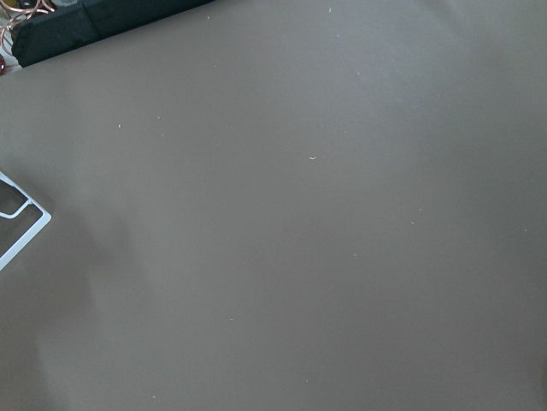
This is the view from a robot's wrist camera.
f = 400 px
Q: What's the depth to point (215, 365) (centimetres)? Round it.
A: Close to 39cm.
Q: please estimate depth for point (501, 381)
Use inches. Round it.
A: Depth: 15in.
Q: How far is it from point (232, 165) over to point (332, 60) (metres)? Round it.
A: Around 0.19m.
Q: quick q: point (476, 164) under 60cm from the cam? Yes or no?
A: Yes
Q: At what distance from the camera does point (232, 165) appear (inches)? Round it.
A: I'd say 18in.
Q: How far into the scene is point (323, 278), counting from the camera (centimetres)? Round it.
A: Around 42cm.
